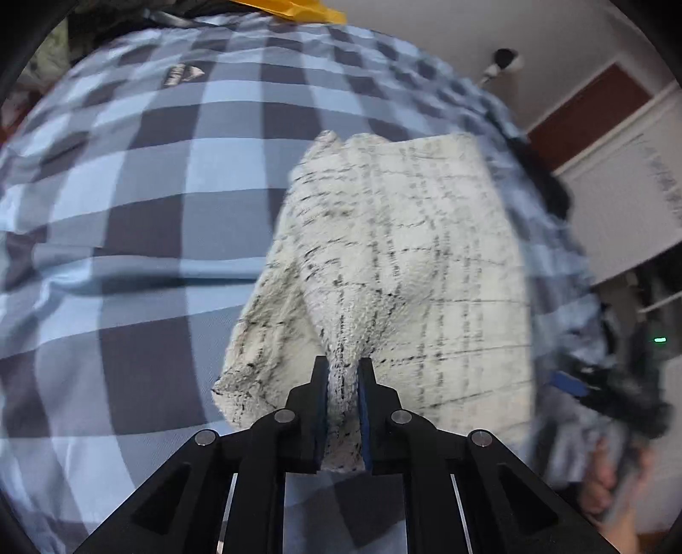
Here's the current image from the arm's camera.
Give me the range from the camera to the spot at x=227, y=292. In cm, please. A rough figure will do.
18 cm

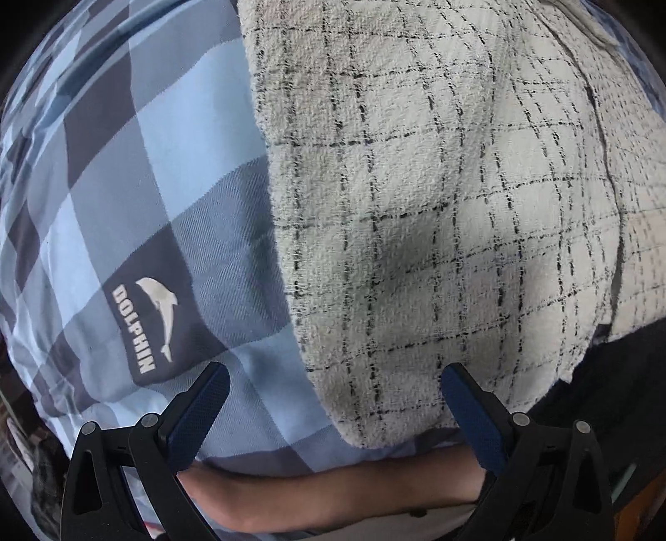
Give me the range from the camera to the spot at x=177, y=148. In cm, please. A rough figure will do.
10 cm

